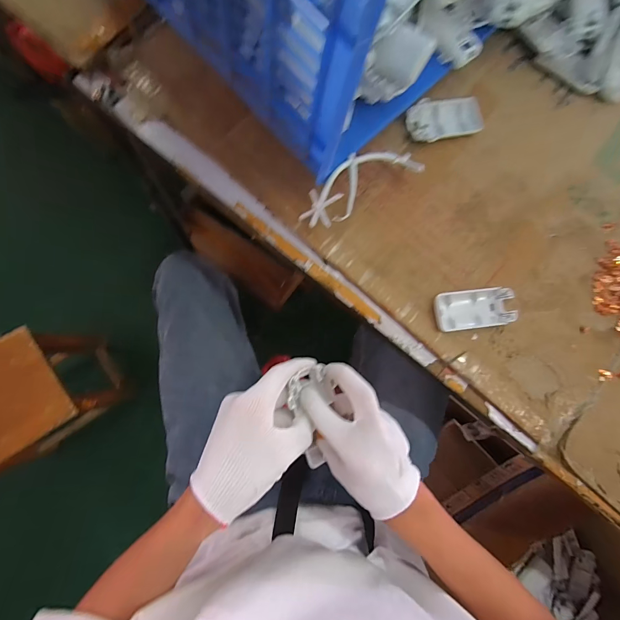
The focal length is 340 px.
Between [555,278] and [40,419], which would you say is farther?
[40,419]

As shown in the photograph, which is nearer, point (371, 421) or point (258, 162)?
point (371, 421)

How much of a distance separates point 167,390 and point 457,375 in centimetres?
40.5

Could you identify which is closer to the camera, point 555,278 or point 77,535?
point 555,278

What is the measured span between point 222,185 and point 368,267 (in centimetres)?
20.3

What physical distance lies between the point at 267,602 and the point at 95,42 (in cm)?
61.3

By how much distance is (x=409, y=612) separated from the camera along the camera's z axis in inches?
11.31

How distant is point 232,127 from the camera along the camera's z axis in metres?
0.408

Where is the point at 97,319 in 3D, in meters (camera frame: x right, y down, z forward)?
(-0.602, 0.026, 0.951)

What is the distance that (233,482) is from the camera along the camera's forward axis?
26.2 centimetres

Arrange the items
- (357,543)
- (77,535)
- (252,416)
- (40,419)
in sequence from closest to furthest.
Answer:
(252,416), (357,543), (40,419), (77,535)

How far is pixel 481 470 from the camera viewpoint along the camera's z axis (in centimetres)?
76.5

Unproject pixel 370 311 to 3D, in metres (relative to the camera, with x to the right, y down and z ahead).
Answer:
(0.073, 0.002, 0.406)

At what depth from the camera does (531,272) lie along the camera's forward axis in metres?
0.428

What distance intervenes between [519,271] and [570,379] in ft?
0.473

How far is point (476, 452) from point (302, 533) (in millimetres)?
555

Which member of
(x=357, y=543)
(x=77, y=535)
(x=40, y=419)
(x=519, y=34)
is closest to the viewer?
(x=357, y=543)

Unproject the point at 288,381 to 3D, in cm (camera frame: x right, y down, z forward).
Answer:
(-2.0, 6.7, 31.3)

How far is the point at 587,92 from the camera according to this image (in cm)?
45.3

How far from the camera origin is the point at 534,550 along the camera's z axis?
0.649m

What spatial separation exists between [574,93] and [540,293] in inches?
11.47

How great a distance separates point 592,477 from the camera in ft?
1.284

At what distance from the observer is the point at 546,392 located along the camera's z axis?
0.406 m
